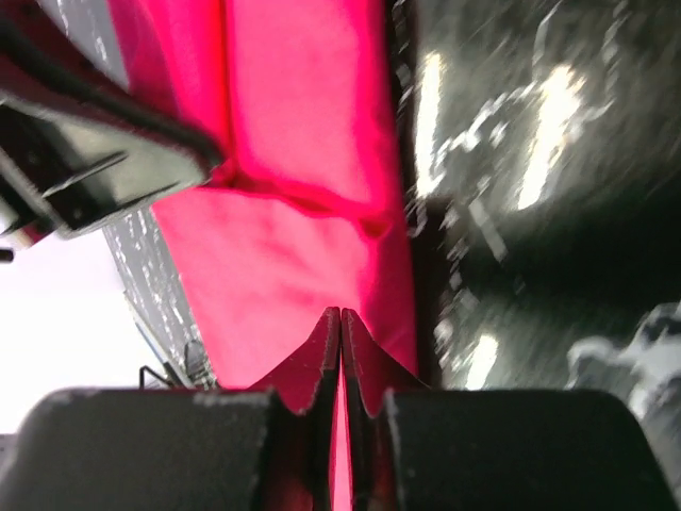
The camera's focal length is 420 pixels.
Is the spot at (216,230) more than 45 cm from where the picture was taken? Write 1 for yes and 0 for no.
0
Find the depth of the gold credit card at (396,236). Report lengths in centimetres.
no gold credit card in view
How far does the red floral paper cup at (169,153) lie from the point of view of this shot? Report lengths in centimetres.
can't see any red floral paper cup
Tell me the distance between the camera and the pink cloth at (287,96). Report lengths in centimetres.
14
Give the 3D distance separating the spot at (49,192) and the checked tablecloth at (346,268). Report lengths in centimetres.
no checked tablecloth in this image
